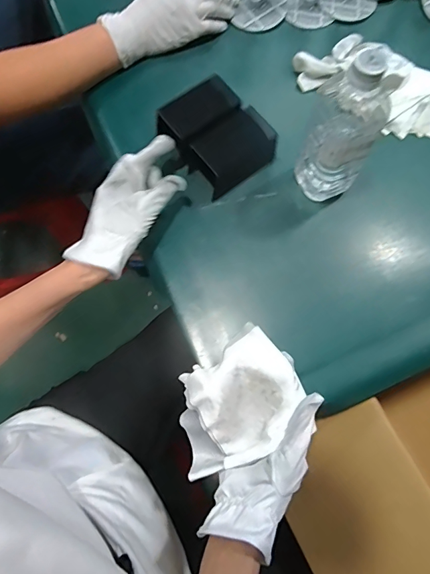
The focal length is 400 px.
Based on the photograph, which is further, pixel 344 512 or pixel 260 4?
pixel 260 4

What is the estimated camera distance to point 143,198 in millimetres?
452

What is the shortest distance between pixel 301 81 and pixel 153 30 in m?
0.217

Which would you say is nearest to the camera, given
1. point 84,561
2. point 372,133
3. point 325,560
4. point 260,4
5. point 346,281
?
point 84,561

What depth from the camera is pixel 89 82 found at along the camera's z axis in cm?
56.6

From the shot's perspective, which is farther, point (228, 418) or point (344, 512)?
point (344, 512)

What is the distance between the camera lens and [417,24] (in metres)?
0.606

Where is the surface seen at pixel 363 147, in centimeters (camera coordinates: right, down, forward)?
(15.6, -14.7, 41.3)

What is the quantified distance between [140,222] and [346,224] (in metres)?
0.259

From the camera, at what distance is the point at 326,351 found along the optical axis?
1.503ft

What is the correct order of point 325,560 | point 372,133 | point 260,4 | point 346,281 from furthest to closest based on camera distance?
1. point 260,4
2. point 325,560
3. point 346,281
4. point 372,133

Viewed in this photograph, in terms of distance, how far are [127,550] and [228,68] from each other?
24.12 inches

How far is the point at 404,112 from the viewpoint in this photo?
21.52 inches

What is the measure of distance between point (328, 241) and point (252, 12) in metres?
0.383

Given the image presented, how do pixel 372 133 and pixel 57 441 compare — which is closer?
pixel 372 133

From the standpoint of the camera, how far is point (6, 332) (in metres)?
0.423

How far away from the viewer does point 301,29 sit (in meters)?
0.604

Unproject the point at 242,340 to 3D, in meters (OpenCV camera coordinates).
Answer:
(0.030, 0.057, 0.434)

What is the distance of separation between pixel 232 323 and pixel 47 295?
0.205 metres

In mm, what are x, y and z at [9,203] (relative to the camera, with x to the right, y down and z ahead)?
(-371, -151, 744)

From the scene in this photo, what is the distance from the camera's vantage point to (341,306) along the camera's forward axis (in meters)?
0.478

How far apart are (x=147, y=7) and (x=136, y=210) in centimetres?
32.0

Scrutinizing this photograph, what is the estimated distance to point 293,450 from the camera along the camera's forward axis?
375mm
